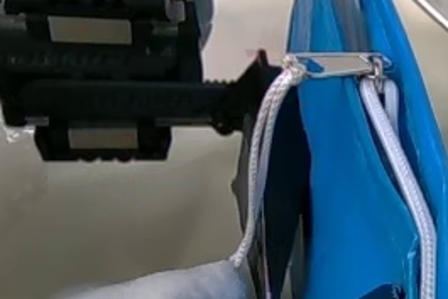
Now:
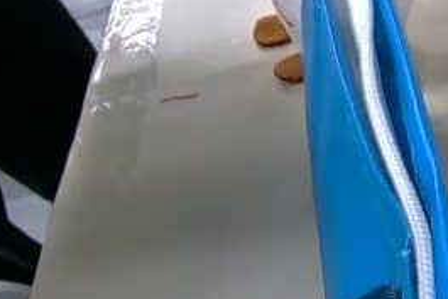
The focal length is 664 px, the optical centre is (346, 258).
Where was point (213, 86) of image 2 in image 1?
hidden
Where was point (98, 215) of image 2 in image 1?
[12, 244]
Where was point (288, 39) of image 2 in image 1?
hidden
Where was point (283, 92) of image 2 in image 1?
hidden
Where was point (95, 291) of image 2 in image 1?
out of view
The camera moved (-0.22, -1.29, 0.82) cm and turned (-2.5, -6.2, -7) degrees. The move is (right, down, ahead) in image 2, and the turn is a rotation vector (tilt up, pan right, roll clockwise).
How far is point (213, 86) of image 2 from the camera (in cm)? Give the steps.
Same point in image 1: hidden, so can't triangulate
Depth by eye ≈ 27.9 cm
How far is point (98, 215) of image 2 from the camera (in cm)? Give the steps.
Same point in image 1: (12, 244)
Lens distortion: small
Corrected for the turn = (12, 244) rotated by (2.5, 6.2, 7) degrees = (102, 182)
Disparity in y = 182 − 215 = -33 px
Pixels from centre = 182 − 258 = -76 px
Depth = (focal length × move down − pixels from centre × move ahead) ÷ disparity = (664 × (-1.29) − (-76) × 0.82) ÷ (-33) = (-856.56 − (-62.32)) ÷ (-33) = -794.24 ÷ (-33) = 24.1 cm
